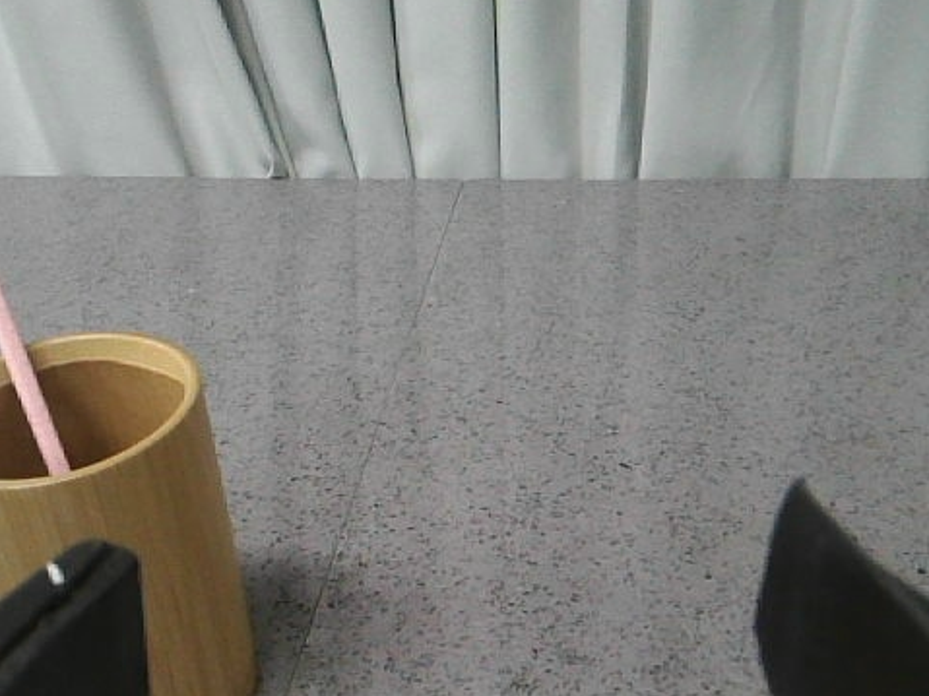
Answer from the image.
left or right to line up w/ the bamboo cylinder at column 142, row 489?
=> left
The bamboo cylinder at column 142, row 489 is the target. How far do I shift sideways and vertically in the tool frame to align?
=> left: 8.4 cm, then down: 6.3 cm
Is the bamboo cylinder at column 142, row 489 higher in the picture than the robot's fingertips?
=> yes
